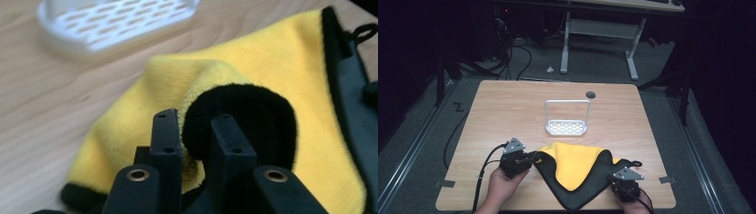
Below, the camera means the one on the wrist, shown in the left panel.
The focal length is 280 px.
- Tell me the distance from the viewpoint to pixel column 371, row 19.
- Estimated at 45.7 cm.
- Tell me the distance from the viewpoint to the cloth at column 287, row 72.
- Estimated at 27.2 cm.
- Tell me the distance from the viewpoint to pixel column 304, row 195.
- Estimated at 6.5 cm.
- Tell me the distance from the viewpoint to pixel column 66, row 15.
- Estimated at 23.7 cm.
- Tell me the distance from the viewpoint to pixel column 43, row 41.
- Estimated at 22.8 cm.
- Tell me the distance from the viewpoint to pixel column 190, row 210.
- Estimated at 17.2 cm.
